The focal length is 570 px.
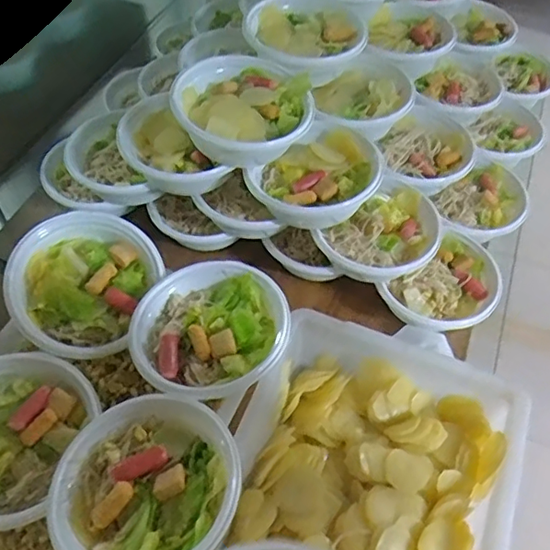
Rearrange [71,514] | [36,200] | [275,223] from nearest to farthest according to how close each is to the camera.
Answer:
[71,514] < [275,223] < [36,200]

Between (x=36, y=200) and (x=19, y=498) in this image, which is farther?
(x=36, y=200)

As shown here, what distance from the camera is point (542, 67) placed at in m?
1.03

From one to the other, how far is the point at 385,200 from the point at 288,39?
0.26 m

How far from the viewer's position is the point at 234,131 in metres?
0.66

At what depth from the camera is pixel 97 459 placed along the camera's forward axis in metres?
0.54

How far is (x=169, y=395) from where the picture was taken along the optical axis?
560 millimetres

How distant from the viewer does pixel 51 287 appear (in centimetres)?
64.2

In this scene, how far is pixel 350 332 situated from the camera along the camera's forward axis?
2.266ft

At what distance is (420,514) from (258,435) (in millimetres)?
206

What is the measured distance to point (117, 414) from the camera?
1.822 ft

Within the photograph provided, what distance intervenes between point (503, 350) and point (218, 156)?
4.009 ft

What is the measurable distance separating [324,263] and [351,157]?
0.481 ft

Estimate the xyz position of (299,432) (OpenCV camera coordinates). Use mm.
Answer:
(29, 187, 672)

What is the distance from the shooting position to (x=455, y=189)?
884 millimetres

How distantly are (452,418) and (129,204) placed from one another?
1.719 feet

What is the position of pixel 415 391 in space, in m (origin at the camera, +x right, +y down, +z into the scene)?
(0.172, 0.142, 0.693)

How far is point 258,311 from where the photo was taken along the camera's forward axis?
2.090 feet

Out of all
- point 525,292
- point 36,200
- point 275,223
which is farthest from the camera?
point 525,292

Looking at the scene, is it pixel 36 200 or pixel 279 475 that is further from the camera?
pixel 36 200

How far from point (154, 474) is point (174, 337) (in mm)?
143

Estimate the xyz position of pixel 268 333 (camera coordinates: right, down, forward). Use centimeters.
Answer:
(-0.8, 6.4, 62.1)

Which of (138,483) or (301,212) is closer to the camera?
(138,483)
